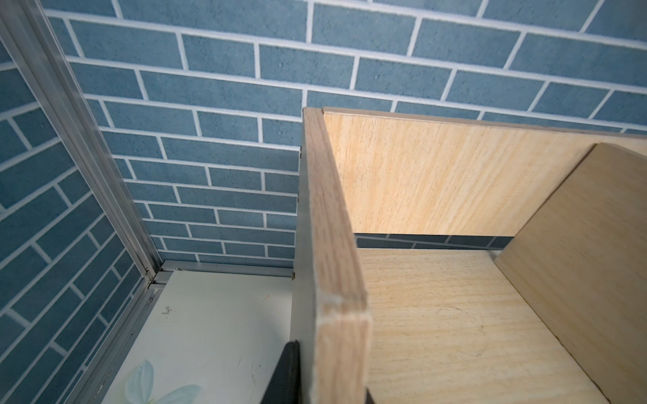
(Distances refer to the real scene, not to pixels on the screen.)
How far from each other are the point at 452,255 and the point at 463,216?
6.2cm

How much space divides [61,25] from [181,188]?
221mm

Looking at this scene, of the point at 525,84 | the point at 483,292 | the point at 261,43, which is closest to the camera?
the point at 483,292

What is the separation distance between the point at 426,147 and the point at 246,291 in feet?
1.353

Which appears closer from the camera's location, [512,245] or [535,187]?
[535,187]

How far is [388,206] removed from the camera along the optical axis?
0.591 ft

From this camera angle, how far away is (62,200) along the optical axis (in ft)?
1.053

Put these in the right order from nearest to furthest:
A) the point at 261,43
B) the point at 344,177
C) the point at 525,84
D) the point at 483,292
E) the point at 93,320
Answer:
the point at 344,177, the point at 483,292, the point at 261,43, the point at 525,84, the point at 93,320

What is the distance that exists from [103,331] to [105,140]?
0.310m

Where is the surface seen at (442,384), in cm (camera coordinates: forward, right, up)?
(15.0, 8.2, -10.8)

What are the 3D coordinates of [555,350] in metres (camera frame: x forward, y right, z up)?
(0.170, 0.179, -0.099)

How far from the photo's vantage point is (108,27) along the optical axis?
26.2 cm

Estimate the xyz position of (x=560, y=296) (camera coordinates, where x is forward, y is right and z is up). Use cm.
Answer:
(17.5, 18.8, -6.2)

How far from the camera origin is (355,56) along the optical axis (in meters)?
0.279

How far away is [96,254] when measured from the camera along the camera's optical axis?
1.241 ft

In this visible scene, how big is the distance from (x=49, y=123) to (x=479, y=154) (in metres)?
0.481

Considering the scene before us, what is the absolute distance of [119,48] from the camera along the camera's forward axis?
275mm

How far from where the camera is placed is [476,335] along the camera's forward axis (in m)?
0.174

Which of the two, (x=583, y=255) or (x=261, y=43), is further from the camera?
(x=261, y=43)

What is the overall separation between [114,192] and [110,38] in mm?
216

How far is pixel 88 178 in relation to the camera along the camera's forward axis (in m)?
0.347

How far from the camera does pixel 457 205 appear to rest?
7.23 inches

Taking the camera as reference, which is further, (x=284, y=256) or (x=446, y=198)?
(x=284, y=256)
